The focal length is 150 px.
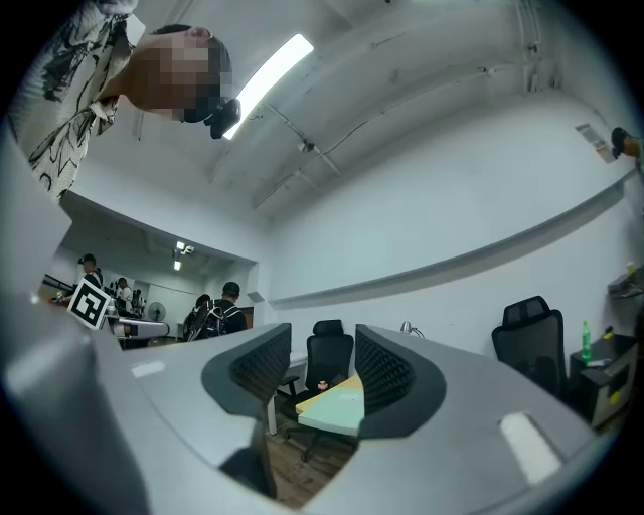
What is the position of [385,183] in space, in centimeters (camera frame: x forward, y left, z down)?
(149.2, -68.8, -75.5)

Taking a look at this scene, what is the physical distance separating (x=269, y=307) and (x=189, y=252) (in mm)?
3036

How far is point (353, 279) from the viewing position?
1.44 meters

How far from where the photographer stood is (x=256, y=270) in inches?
95.26

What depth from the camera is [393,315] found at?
123.2 centimetres

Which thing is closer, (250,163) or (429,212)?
(429,212)

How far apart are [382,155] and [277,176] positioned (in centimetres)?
160.1

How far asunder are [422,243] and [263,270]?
224.7cm

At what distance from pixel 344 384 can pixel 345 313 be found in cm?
79.0

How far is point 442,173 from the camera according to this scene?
110.9cm

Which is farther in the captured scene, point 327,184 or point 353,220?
point 327,184

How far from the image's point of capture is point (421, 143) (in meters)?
1.31

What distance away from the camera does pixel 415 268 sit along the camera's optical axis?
3.632ft

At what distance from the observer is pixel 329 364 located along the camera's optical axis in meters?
1.28

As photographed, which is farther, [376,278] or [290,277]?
[290,277]

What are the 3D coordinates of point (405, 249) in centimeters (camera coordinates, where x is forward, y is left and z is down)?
(120.0, -70.3, -2.9)

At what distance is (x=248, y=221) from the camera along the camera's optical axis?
2.52 m

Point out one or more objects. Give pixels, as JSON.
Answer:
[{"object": "folder", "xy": [337, 407]}]
